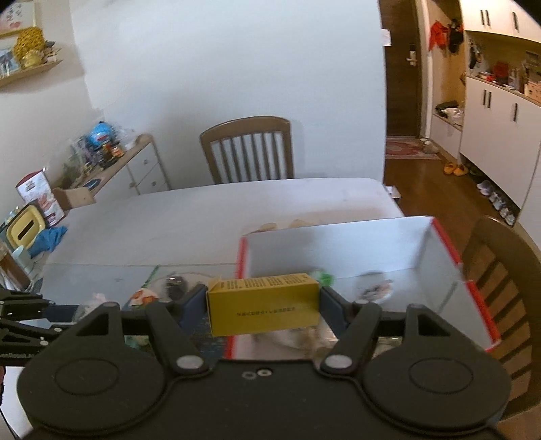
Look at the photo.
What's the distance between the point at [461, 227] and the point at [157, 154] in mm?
2084 mm
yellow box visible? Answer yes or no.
yes
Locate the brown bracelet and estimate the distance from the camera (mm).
not in this picture
